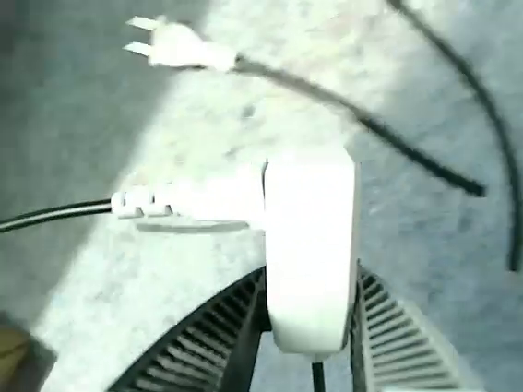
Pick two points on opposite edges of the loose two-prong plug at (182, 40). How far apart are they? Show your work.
Actual size ≈ 2.1 cm
Edge pixels: (172, 66), (189, 26)
Size in pixels = sqrt((189 - 172)^2 + (66 - 26)^2) = 43 px
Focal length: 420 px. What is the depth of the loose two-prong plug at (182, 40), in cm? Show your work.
Depth = focal length * actual size / size in pixels = 420 * 2.1 / 43 = 20.5 cm
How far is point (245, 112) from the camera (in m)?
0.208
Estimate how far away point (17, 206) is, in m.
0.262
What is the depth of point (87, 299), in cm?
26.2
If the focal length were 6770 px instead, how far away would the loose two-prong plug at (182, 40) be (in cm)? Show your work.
Depth = focal length * actual size / size in pixels = 6770 * 2.1 / 43 = 330.6 cm
